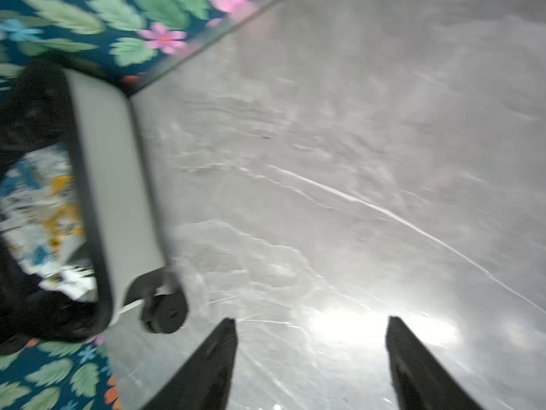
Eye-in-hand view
[request] Work out how far the point at 149,280 is from the camera's viewpoint.
[reply] Roughly 39.7 cm
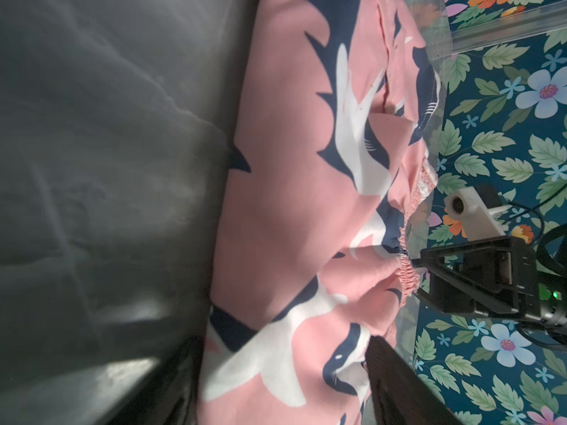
[request] Work out how far the point at 408,137 is from the camera's viewpoint.
[reply] Roughly 15.0 cm
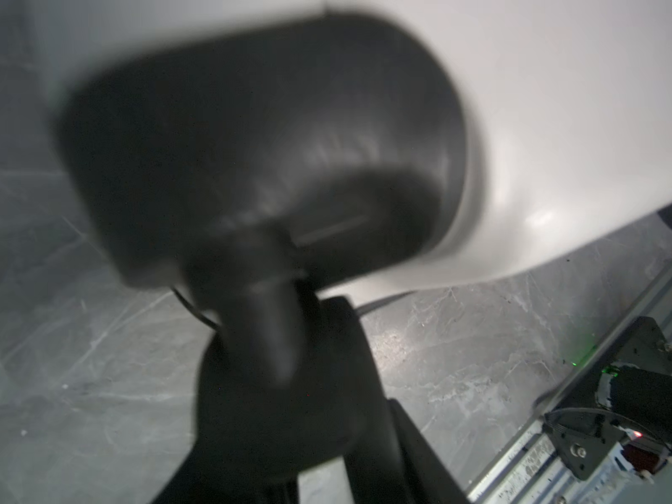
[request] Work out how far the point at 549,366 is from the camera's viewpoint.
[reply] Roughly 33.8 cm
